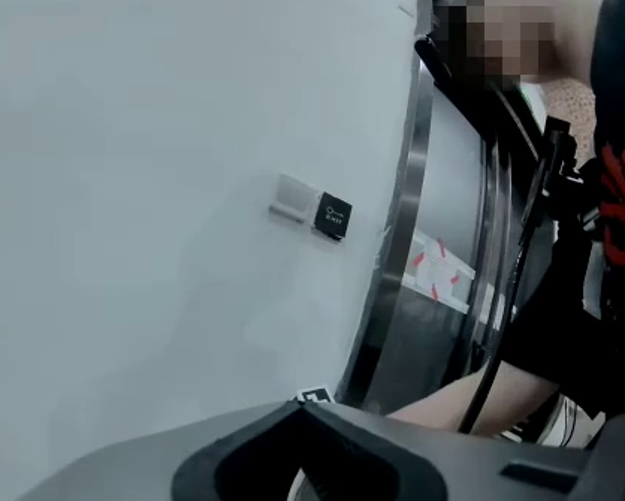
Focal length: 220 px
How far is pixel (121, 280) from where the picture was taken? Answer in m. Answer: Its depth is about 0.351 m.
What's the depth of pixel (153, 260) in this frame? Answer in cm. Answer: I'd say 38.2 cm.
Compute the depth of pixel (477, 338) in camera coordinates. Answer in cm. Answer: Maybe 117.2 cm.
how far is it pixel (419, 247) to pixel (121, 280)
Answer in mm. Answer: approx 1059 mm
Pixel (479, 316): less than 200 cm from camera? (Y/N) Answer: Y
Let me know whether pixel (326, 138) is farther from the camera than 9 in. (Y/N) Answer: Y
